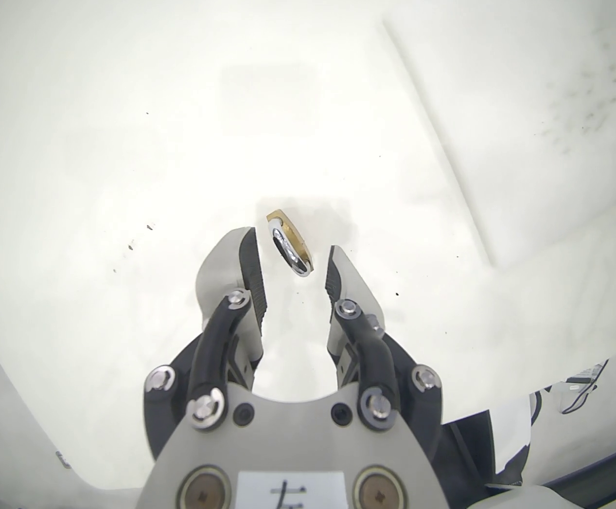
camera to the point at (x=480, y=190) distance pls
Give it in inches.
6.7 in
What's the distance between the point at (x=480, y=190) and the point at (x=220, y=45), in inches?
8.3 in
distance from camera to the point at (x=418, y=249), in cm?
18.0 cm
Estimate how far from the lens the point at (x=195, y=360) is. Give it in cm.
7.0 cm
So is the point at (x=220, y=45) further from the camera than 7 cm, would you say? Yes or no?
Yes
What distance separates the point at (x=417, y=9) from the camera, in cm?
14.4 cm
